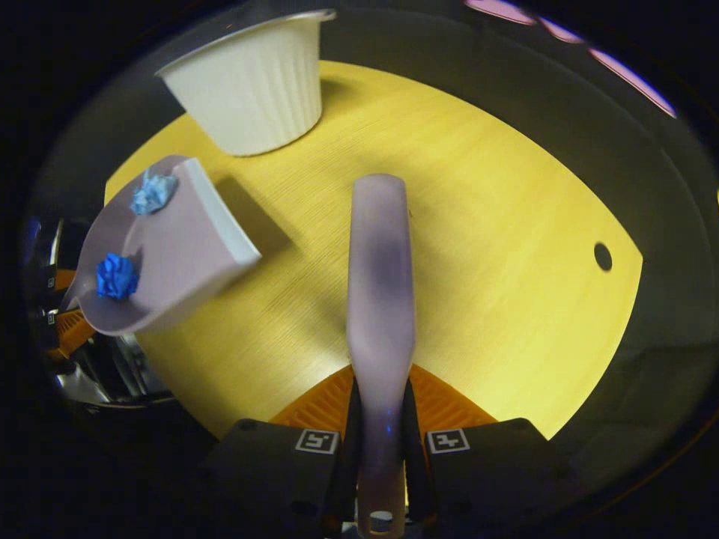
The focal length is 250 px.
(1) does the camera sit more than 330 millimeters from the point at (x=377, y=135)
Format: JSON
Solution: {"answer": false}
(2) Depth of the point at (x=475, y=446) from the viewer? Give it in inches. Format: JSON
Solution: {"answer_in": 2.1}
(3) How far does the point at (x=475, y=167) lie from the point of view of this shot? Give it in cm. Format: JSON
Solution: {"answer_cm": 20.7}
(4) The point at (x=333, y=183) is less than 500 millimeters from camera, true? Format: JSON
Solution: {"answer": true}
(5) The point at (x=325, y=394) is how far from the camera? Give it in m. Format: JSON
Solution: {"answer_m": 0.108}
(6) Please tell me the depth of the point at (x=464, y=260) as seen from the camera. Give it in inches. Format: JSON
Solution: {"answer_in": 7.3}
